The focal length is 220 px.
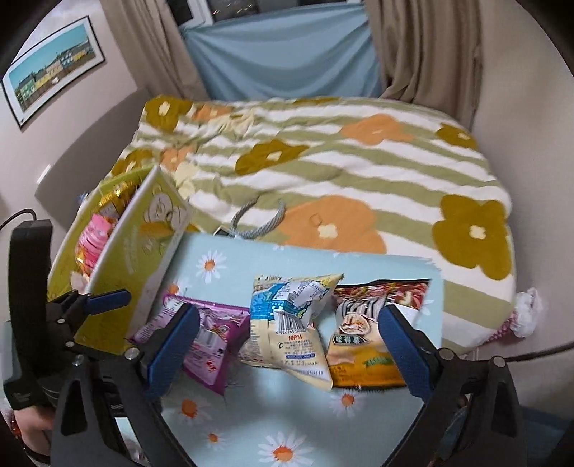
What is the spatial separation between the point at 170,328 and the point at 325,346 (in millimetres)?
185

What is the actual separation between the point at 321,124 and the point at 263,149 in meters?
0.277

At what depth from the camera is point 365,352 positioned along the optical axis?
169 millimetres

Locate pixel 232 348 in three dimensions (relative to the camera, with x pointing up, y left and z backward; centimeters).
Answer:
(-11.5, 5.9, -21.8)

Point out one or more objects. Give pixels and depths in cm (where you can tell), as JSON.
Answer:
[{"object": "blue-and-cream packet", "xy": [291, 323], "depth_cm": 18.4}, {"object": "striped floral blanket", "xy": [323, 162], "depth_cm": 66.1}, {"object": "crumpled white wrapper", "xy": [527, 312]}, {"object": "purple packet", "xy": [212, 341], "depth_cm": 19.8}, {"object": "orange-and-red packet", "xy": [362, 334], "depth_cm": 16.9}, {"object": "table", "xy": [251, 424], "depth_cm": 19.3}]

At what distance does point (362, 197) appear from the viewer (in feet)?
1.902

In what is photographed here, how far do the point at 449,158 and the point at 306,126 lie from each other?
0.590 metres

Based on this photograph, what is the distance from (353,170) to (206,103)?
3.223 ft

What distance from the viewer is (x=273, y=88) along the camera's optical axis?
1222 mm

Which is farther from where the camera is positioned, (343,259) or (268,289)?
(343,259)

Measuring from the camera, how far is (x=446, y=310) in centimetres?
38.7

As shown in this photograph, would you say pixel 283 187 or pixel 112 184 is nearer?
pixel 112 184

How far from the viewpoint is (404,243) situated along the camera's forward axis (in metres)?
0.478

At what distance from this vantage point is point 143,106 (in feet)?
3.606

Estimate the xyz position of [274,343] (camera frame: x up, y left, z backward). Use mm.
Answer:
(-89, 10, -183)

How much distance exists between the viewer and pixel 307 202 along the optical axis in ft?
1.976

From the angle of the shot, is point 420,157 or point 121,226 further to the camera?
point 420,157

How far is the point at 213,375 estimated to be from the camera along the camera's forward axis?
0.597 feet
